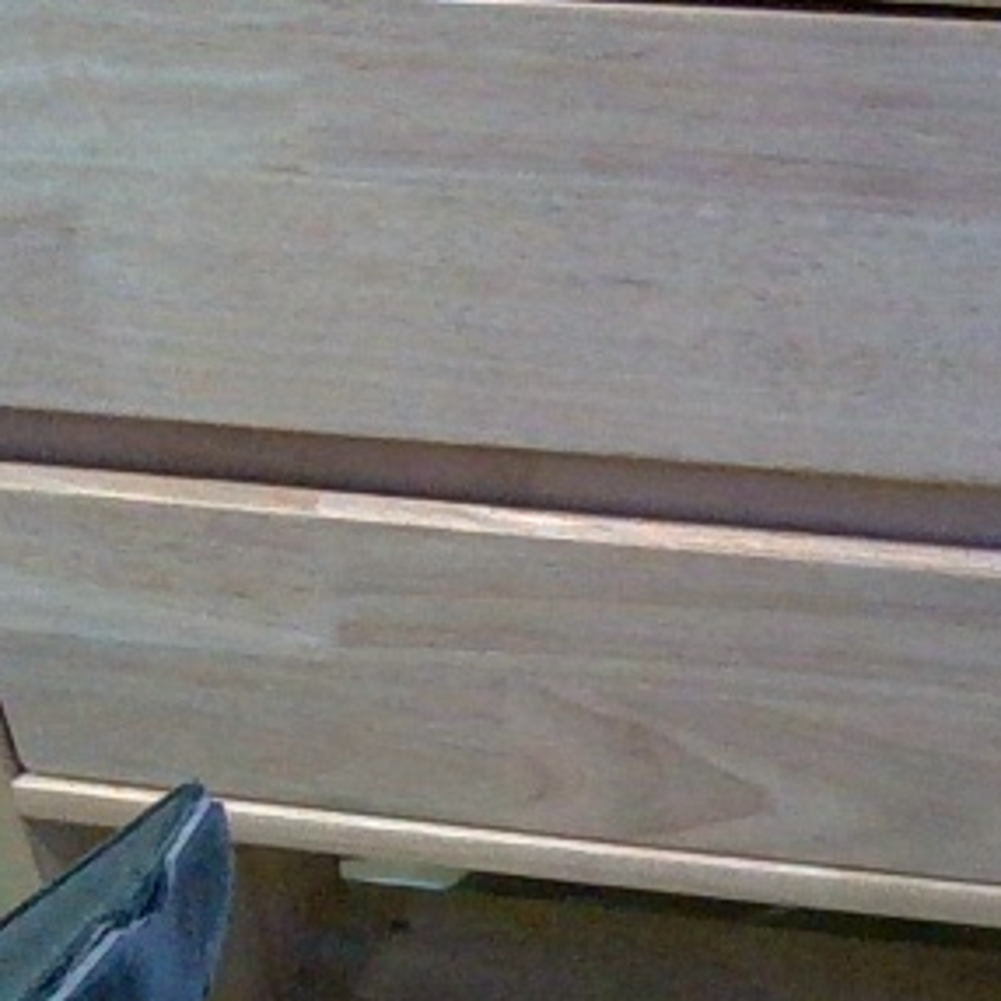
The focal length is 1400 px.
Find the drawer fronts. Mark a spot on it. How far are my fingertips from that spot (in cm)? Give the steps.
Where the fingertips would meet: at (779, 849), depth ≈ 10.2 cm
Drawer fronts: at (726, 222), depth ≈ 36.7 cm
Forward = object depth - fingertip depth = 36.7 - 10.2 = 26.5 cm
Right of the fingertips ≈ 0.9 cm
Down from the fingertips ≈ -10.9 cm
Straight-line distance = √(forward² + right² + down²) = √(26.5² + 0.9² + (-10.9)²) = 28.7 cm
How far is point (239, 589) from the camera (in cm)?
45.3
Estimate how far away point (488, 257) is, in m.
0.381
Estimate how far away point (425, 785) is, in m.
0.490
